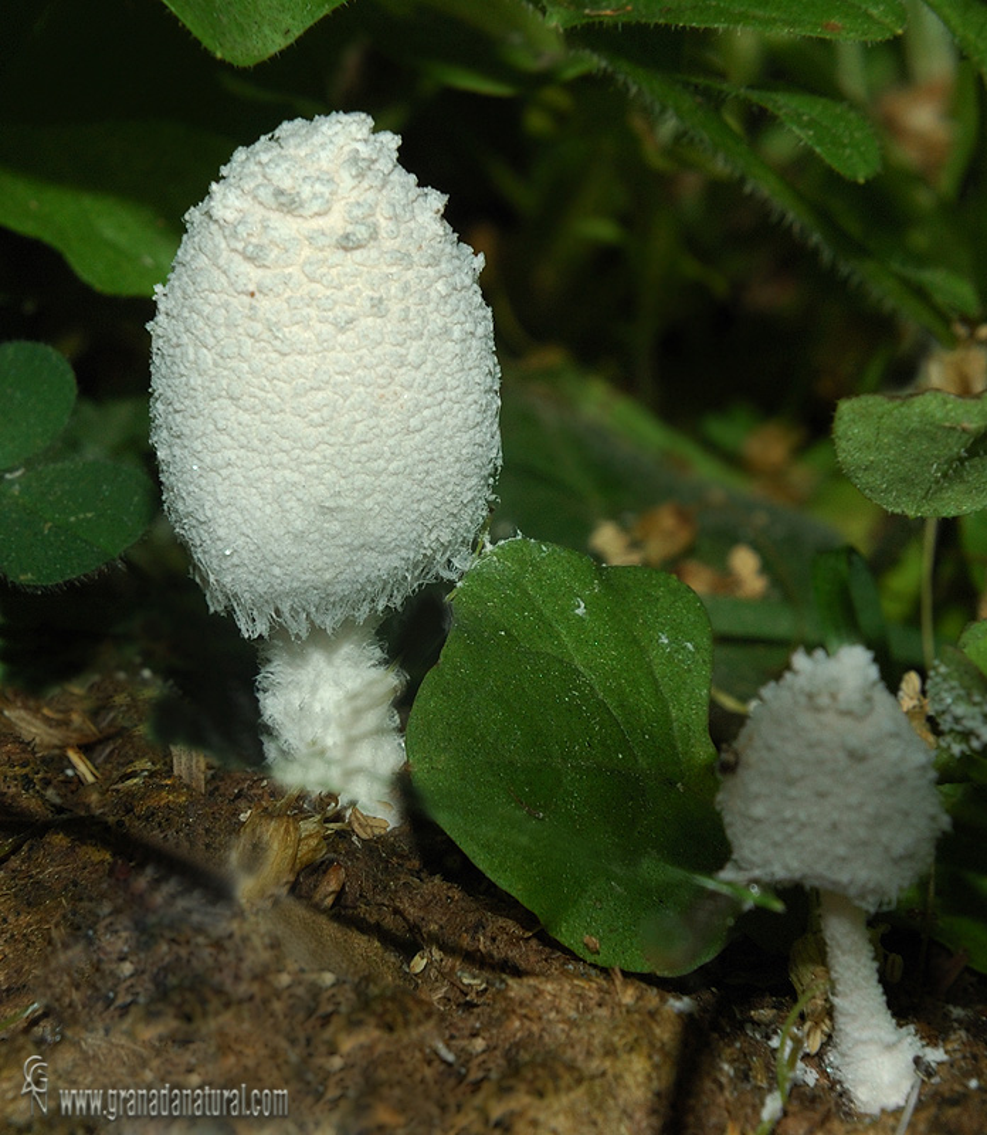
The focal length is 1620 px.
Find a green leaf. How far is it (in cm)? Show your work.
Pixel: (582, 752)
Edge pixels: (509, 544), (654, 969)
Size in pixels = sqrt((654 - 509)^2 + (969 - 544)^2) = 449 px
True size: about 3.3 cm
Distance = focal length * true size / size in pixels = 1620 * 3.3 / 449 = 11.9 cm
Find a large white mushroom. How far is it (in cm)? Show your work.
Pixel: (325, 426)
Edge pixels: (319, 119), (342, 800)
Size in pixels = sqrt((342 - 319)^2 + (800 - 119)^2) = 681 px
True size: about 4.7 cm
Distance = focal length * true size / size in pixels = 1620 * 4.7 / 681 = 11.2 cm
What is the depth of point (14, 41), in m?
0.15
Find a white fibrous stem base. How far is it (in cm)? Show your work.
Pixel: (865, 1013)
Edge pixels: (831, 891), (888, 1110)
Size in pixels = sqrt((888 - 831)^2 + (1110 - 891)^2) = 226 px
True size: about 1.6 cm
Distance = focal length * true size / size in pixels = 1620 * 1.6 / 226 = 11.5 cm
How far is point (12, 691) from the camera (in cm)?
14.5
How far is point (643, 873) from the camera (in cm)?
11.8
